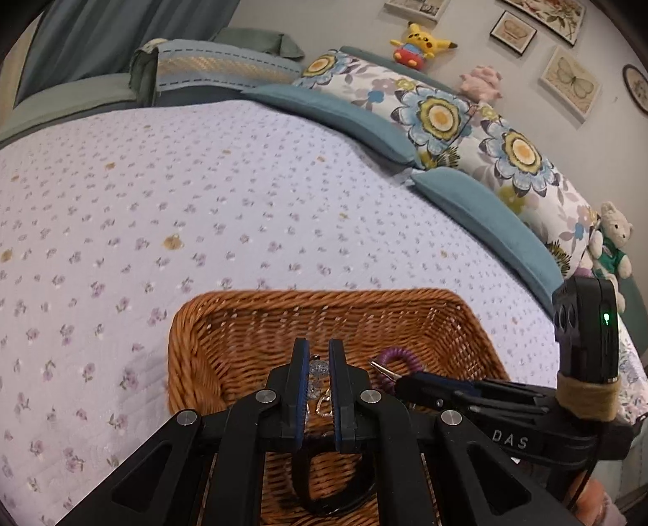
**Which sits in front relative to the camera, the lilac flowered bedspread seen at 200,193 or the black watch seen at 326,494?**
black watch

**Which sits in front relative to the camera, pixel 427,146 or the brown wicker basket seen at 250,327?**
brown wicker basket seen at 250,327

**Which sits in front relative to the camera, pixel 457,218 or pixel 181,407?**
pixel 181,407

